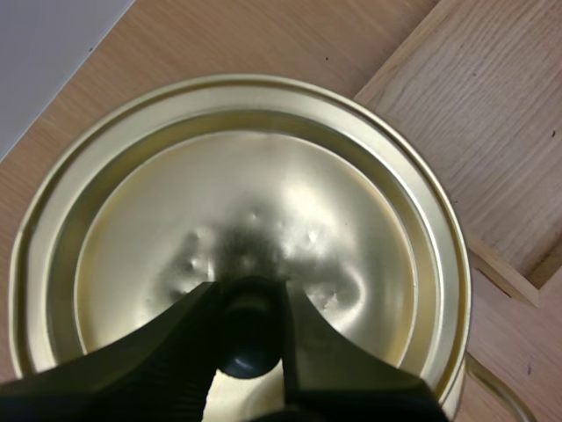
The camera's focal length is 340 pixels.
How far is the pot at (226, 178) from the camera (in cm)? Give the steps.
Real span ≈ 17.0 cm
Edges: (27, 214), (466, 257)
Span in the image = √((466 - 27)² + (257 - 214)²) = 441 px
Distance from the camera = focal length × real span / span in the image = 340 × 17.0 / 441 = 13.1 cm
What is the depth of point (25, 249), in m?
0.127
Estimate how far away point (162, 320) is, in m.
0.093
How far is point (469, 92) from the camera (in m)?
0.207
